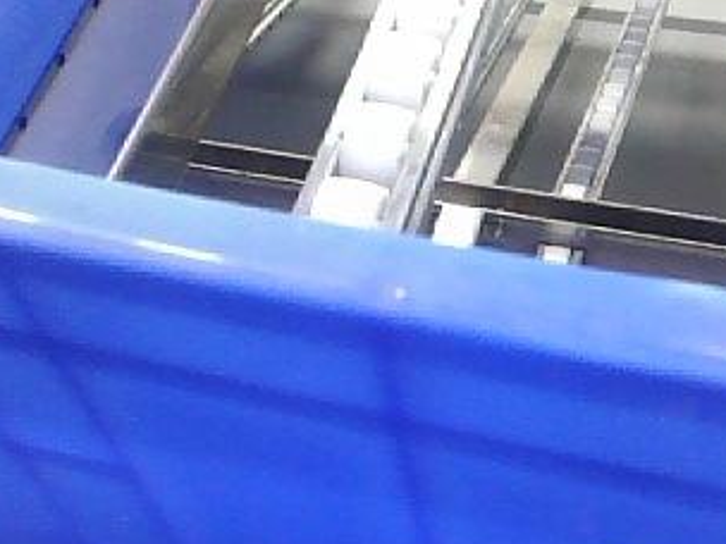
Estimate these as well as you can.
**Which of the surface at (x=84, y=371) or the surface at (x=72, y=476) is the shorter distance from the camera?**
surface at (x=84, y=371)

**Give me the range from the camera to the surface at (x=457, y=449). Measure in millimetres.**
182

**Checking: how far is the surface at (x=58, y=523) from my camera right now? Measure in millimetres.**
276

